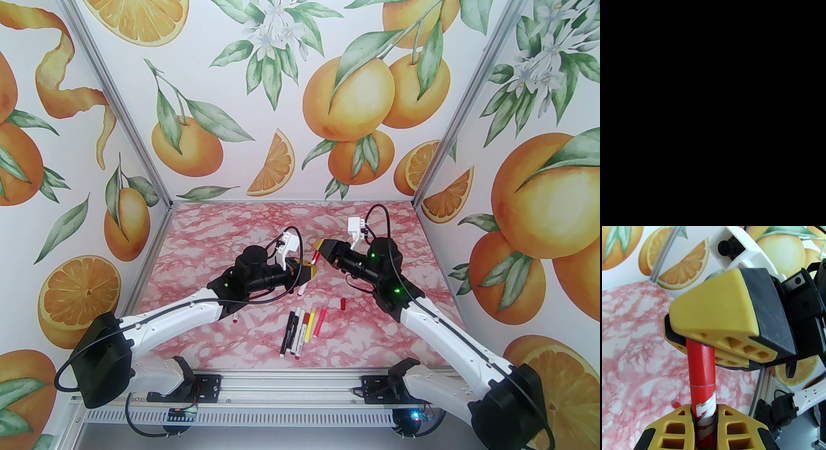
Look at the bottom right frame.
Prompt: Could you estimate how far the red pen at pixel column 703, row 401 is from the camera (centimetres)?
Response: It's 7.4 cm away.

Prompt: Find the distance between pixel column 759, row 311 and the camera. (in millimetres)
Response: Around 64 mm.

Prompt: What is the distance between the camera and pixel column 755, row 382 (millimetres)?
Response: I'd say 558 mm.

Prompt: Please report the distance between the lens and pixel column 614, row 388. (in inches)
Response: It's 10.1 in away.

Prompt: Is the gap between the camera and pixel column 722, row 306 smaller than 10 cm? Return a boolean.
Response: true

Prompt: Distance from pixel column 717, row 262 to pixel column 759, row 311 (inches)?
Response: Around 23.2 in.

